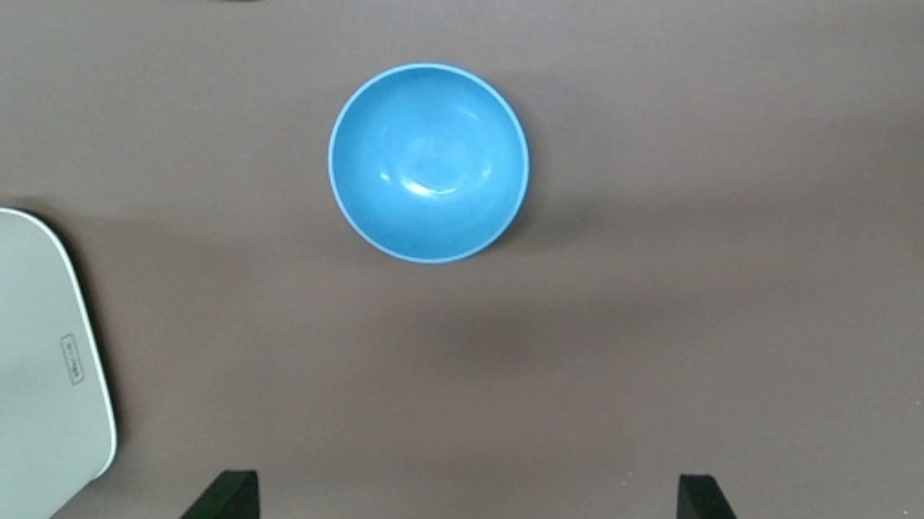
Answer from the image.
Prompt: How much reach is still needed along the approach axis to get level with the toaster?
Response: 29.0 cm.

Prompt: The toaster right of the gripper? Answer yes or no.
Response: No.

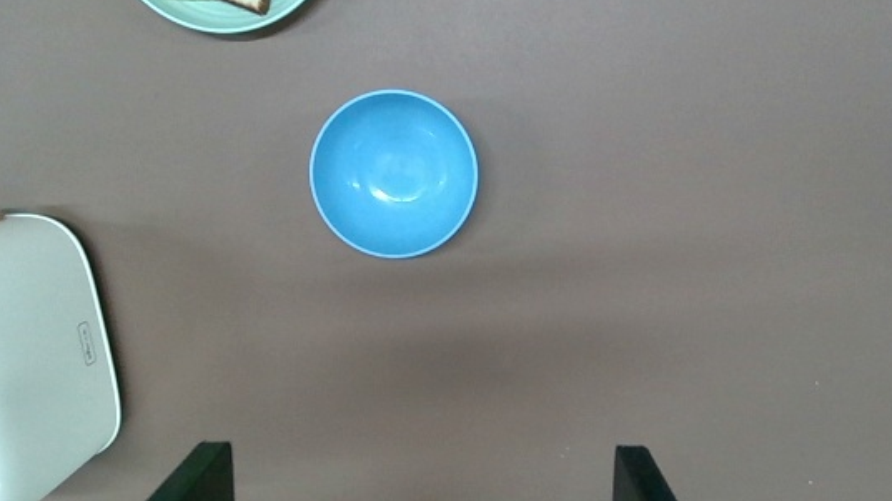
Prompt: How much reach is still needed along the approach axis to get level with the toaster?
Response: 29.8 cm.

Prompt: The toaster right of the gripper? Answer yes or no.
Response: No.

